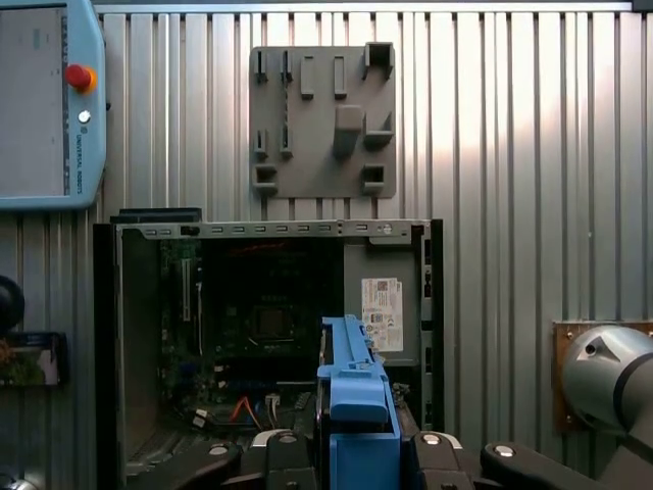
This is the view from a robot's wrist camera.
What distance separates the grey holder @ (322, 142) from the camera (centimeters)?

about 57.5 cm

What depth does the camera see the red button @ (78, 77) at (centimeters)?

about 52.3 cm

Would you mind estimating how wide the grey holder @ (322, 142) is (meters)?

about 0.204 m

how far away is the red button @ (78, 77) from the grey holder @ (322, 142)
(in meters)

about 0.333 m

